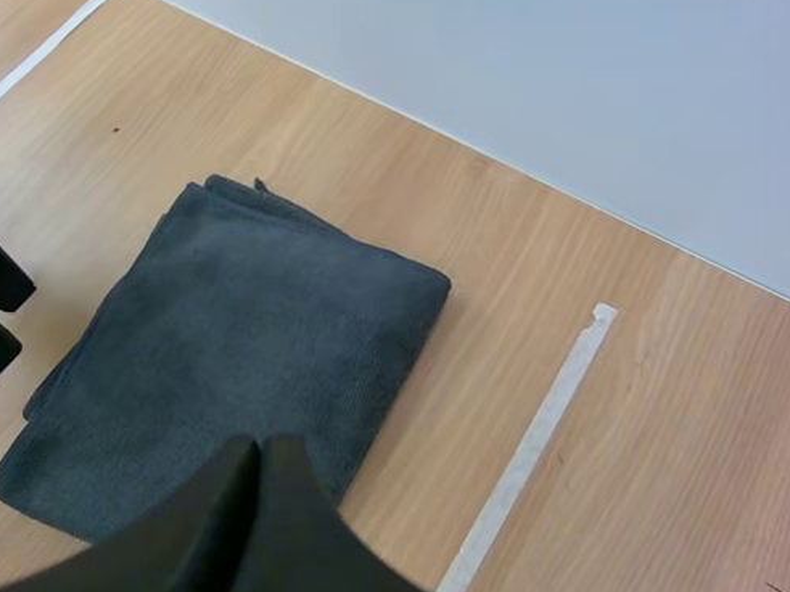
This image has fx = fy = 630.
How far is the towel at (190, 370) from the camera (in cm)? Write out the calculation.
Real size ≈ 17.0 cm
Edges: (94, 319), (360, 462)
Size in pixels = √((360 − 94)² + (462 − 319)²) = 302 px
Depth = focal length × real size / size in pixels = 630 × 17.0 / 302 = 35.5 cm
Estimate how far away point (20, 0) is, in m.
0.506
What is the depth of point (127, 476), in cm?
32.3
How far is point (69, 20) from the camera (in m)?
0.492
